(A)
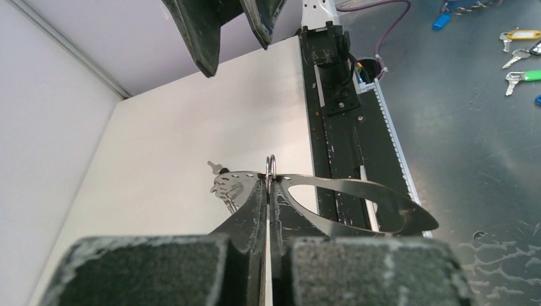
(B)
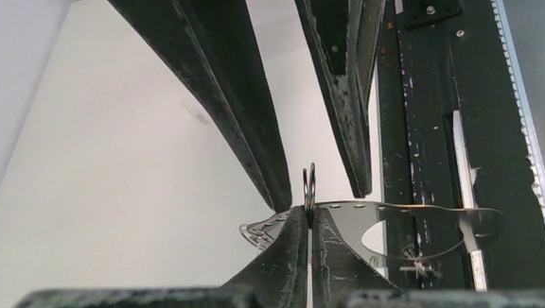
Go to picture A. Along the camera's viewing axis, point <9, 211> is 64.6 centimetres out.
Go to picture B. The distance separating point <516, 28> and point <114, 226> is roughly 58.9 centimetres.
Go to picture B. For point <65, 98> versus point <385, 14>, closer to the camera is point <385, 14>.
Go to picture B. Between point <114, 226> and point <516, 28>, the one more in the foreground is point <516, 28>.
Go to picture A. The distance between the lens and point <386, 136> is 50.5 centimetres.
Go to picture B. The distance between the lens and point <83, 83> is 81.8 centimetres.
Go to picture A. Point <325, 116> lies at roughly 58.8 centimetres from the camera.
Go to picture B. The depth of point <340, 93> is 10.4 centimetres.
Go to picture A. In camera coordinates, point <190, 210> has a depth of 59.8 centimetres.
